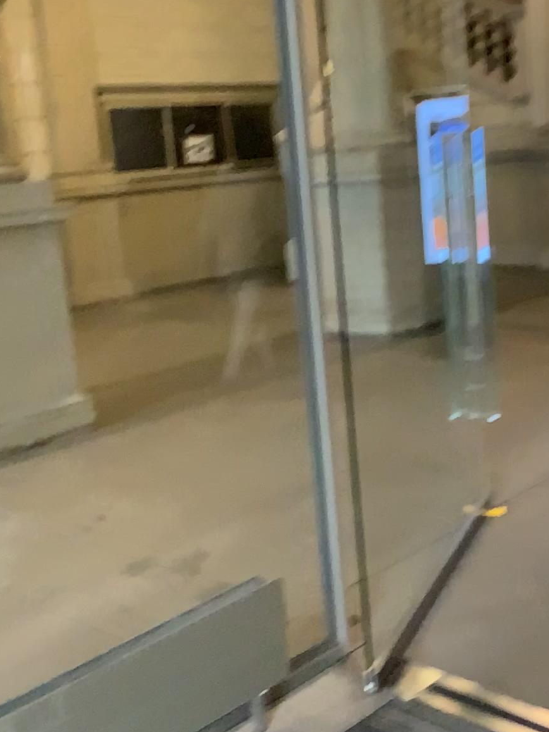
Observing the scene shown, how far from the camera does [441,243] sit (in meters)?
3.93

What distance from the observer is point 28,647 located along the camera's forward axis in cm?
333

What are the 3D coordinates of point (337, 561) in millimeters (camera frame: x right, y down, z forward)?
(203, 626, 3293)

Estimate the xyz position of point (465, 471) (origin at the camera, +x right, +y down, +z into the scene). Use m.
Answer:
(0.86, 0.47, 4.58)

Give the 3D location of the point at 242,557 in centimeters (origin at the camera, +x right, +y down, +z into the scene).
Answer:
(-12, 72, 389)

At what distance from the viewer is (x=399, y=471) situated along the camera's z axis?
183 inches

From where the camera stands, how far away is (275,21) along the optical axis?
2.73m

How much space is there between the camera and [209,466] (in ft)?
16.1

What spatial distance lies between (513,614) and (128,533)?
1671 millimetres

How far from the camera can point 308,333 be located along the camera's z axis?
2.88m

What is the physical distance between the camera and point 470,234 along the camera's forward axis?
391cm

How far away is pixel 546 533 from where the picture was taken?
3833 millimetres

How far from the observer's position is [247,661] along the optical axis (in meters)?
2.68

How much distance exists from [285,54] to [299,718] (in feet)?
5.92
